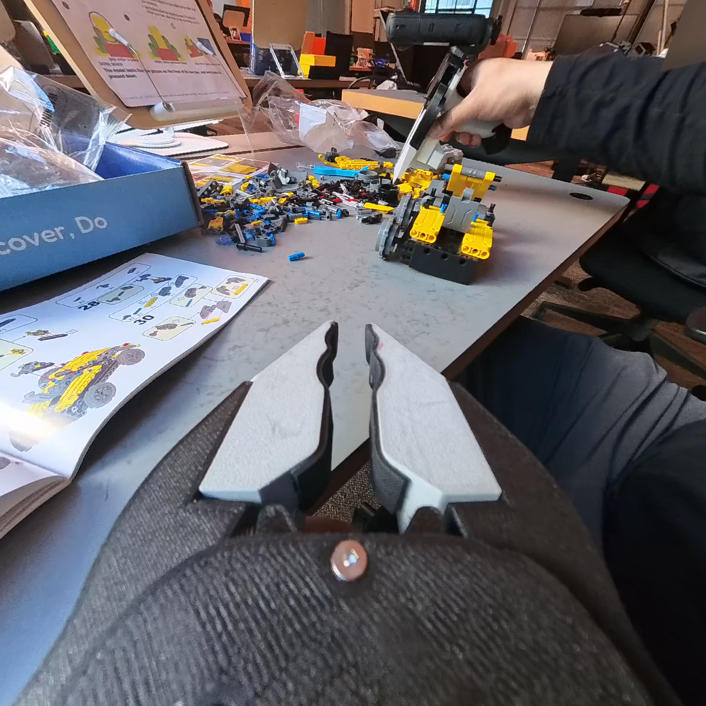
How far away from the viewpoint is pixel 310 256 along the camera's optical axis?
0.294 meters

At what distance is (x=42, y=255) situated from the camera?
0.707 ft

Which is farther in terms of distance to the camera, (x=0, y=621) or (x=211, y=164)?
(x=211, y=164)

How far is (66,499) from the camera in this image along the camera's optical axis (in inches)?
4.94

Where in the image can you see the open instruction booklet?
(114, 336)

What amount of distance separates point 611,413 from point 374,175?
1.447 feet

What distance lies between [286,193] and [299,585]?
0.444 meters

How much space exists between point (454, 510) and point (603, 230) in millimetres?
533

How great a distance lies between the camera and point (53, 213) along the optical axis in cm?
21.2

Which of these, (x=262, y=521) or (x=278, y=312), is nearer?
(x=262, y=521)

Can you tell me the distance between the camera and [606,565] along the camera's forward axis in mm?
191

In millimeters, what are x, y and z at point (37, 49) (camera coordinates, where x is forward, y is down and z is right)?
(1176, -1206, -1253)

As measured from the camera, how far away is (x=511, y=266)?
0.305m

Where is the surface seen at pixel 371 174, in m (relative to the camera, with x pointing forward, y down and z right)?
(0.470, -0.284, 0.029)

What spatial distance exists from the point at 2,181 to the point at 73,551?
32.8cm

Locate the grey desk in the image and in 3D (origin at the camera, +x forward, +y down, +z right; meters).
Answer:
[343, 278], at (0.268, -0.067, -0.008)

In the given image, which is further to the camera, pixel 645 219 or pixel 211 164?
pixel 645 219

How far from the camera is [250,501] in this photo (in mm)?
63

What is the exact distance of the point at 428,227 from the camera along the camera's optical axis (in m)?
0.271
